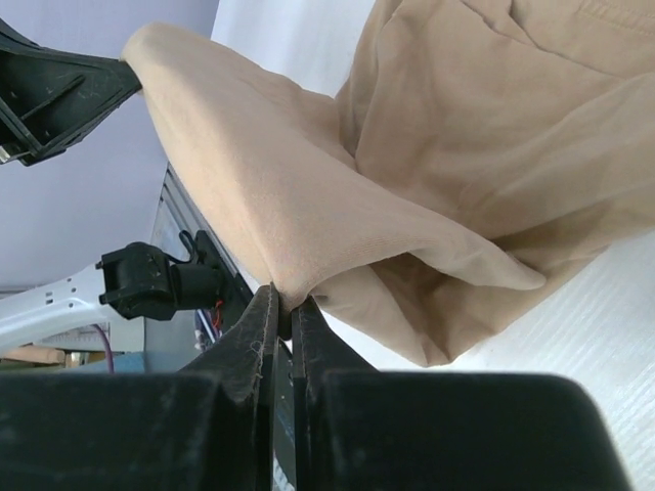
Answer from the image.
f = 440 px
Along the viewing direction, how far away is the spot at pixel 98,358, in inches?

32.3 in

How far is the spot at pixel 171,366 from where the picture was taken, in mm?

767 mm

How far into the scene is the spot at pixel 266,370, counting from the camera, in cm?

8.0 cm

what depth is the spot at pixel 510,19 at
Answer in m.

0.280 m

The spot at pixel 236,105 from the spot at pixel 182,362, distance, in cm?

61.5 cm

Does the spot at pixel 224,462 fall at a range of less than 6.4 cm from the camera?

yes

